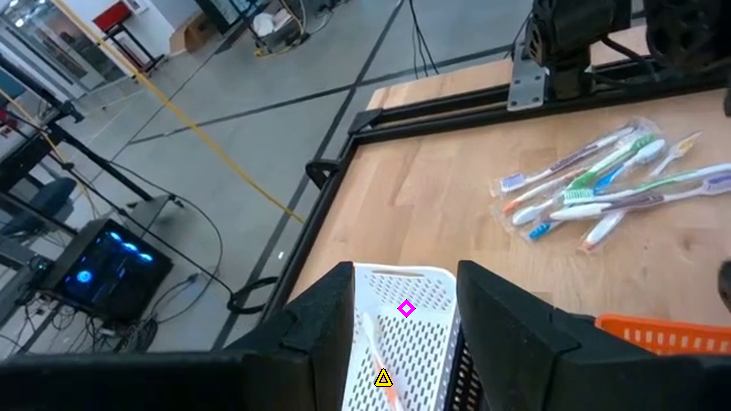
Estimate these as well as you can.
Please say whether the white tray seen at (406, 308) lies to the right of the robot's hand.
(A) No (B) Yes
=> B
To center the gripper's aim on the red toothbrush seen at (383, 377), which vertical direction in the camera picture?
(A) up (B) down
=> B
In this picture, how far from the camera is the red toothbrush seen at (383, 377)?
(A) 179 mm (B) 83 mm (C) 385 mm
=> C
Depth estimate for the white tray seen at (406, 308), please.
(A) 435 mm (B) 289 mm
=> A
